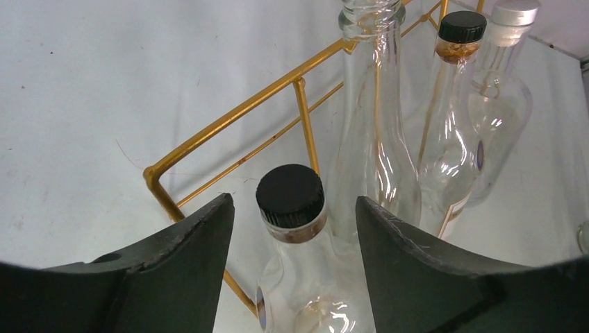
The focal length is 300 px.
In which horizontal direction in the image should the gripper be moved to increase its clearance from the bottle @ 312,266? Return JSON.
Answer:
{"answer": "left"}
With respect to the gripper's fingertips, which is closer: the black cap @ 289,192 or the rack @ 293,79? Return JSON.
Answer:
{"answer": "black cap"}
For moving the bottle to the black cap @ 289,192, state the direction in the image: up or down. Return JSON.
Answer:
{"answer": "up"}
